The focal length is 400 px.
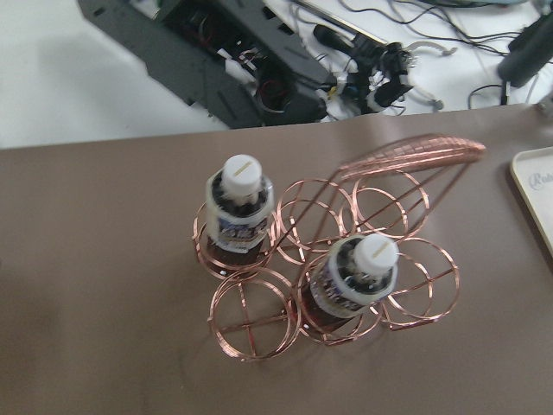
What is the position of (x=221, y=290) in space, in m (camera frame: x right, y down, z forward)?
(-0.074, 0.109, 0.538)

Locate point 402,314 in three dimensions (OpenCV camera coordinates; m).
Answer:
(0.167, 0.139, 0.537)

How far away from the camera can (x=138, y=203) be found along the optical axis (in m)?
0.60

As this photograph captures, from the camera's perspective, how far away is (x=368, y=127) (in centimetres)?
67.7

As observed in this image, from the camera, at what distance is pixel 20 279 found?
53.5cm

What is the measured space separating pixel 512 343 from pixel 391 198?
252 millimetres

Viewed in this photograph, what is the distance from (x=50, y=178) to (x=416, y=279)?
563 mm

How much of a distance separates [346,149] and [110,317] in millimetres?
427

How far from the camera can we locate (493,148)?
2.181 ft

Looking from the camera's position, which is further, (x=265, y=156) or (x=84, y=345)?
(x=265, y=156)

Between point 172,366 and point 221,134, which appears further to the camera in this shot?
point 221,134

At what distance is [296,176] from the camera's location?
2.060 feet

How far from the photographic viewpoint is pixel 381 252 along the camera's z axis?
1.131 feet

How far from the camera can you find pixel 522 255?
0.58 m

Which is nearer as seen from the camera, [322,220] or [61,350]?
[61,350]

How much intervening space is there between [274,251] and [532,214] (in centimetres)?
40.0

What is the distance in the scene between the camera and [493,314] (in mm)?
542
